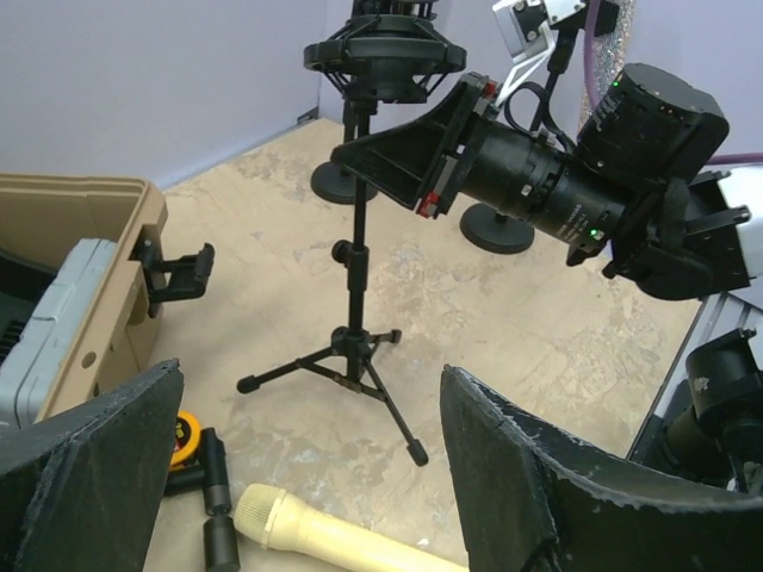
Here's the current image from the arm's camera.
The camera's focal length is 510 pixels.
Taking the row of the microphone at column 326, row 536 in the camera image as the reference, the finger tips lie above it.
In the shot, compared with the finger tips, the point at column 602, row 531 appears lower.
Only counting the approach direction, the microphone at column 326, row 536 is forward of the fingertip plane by 1.8 in.
